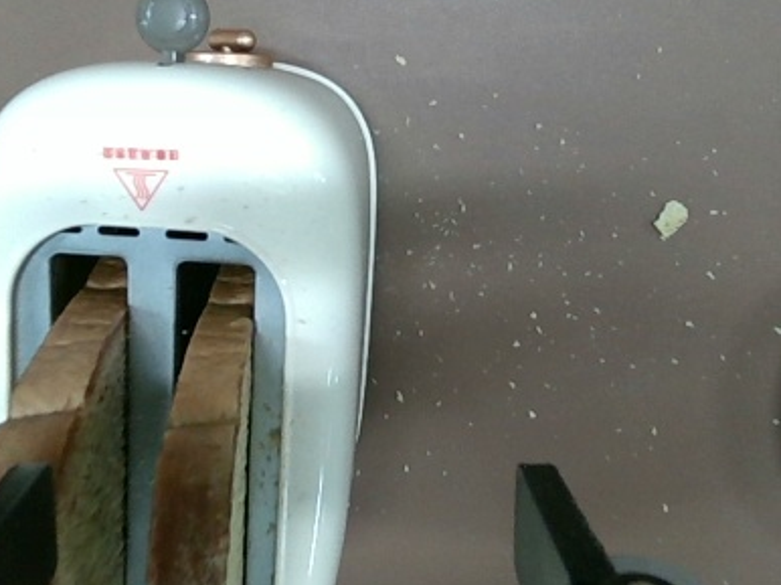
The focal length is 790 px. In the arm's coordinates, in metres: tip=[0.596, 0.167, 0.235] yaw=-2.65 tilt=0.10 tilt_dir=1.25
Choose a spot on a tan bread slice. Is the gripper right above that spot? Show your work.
Tan bread slice: at (197, 531)
Where the gripper would land: (323, 341)
Offset right in the picture ≈ -0.023 m
Offset up in the picture ≈ -0.019 m
Picture right, in the arm's axes = (cos(yaw), sin(yaw)) = (cos(-2.65), sin(-2.65)) = (-0.882, -0.472)
Picture up, in the arm's axes = (-sin(yaw), cos(yaw)) = (0.472, -0.882)
Move = offset right × picture right + offset up × picture up = -0.023 × (-0.882, -0.472) + (-0.019) × (0.472, -0.882) = (0.011, 0.028) m
New position = tip + move = (0.596, 0.167) + (0.011, 0.028) = (0.607, 0.195) m
Distance to move = √(0.011² + 0.028²) = 0.030 m
Lined up (within 0.02 m)? 0.030 ≥ 0.02, so no
